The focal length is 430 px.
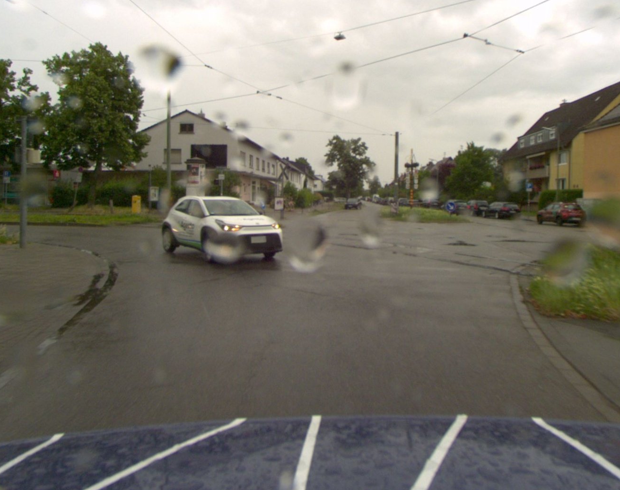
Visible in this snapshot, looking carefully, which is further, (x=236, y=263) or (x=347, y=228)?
(x=347, y=228)

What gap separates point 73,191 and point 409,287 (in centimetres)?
3777

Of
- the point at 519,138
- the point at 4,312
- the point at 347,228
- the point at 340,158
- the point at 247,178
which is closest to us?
the point at 4,312

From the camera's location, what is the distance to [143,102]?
108 feet

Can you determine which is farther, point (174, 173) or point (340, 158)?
point (340, 158)

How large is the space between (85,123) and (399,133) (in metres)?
22.9

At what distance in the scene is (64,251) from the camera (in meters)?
12.8

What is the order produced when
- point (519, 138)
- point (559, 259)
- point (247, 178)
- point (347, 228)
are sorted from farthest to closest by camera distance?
point (519, 138)
point (247, 178)
point (347, 228)
point (559, 259)

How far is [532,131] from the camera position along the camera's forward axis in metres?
49.5

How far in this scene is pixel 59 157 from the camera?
33.6 metres

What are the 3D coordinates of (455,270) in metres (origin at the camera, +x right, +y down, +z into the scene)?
(3.22, 0.53, 9.57)

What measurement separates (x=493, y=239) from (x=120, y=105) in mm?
27684

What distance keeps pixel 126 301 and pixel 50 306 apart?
1.08 m

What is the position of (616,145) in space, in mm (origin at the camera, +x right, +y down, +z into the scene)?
(20459, -6648, 27769)

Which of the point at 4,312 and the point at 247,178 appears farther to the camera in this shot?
the point at 247,178

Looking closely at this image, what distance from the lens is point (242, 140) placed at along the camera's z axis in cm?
4155

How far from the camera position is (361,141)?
7532cm

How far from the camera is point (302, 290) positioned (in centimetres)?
749

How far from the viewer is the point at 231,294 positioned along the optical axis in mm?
7433

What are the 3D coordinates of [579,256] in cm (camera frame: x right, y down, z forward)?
(615, 24, 976)

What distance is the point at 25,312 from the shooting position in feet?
21.4

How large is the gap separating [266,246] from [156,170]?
32543mm

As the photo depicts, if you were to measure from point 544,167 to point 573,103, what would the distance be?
10.9 metres
